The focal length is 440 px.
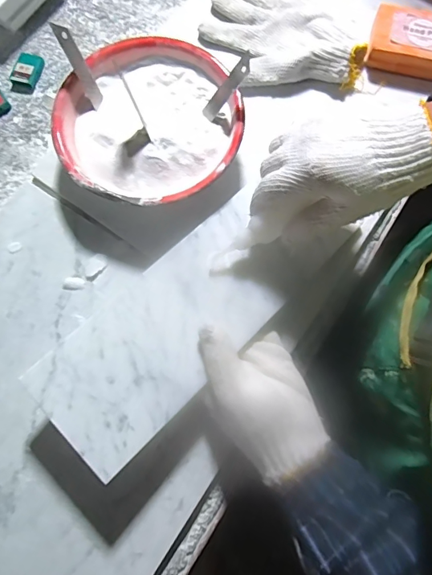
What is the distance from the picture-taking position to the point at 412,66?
43.2cm

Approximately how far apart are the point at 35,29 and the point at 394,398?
52.2 cm

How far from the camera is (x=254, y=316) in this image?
374 millimetres

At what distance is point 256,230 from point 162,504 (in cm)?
23.6

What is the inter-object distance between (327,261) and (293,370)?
4.20 inches

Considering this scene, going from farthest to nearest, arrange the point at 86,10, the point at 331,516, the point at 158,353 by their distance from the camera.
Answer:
the point at 86,10, the point at 158,353, the point at 331,516

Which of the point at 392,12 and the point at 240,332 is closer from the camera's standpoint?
the point at 240,332

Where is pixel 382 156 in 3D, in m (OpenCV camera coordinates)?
(0.115, -0.091, 0.294)

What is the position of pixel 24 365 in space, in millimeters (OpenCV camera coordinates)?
(-166, 66, 407)

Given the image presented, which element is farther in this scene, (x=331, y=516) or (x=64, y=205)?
(x=64, y=205)

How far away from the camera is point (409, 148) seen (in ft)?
0.952

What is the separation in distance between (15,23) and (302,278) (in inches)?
16.46

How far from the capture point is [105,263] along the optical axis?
0.419 metres

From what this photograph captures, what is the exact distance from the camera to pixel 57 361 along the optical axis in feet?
1.163

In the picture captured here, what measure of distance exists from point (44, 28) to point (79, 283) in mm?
297

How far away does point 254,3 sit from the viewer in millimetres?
453

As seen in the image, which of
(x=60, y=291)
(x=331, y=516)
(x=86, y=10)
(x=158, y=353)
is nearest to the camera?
(x=331, y=516)

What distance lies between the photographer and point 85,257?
0.422m

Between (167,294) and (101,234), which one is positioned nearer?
(167,294)

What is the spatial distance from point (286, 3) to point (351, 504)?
473 millimetres

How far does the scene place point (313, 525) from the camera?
12.31 inches

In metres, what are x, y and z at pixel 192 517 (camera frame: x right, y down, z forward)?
(-0.018, 0.188, 0.385)

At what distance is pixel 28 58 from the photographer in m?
0.463
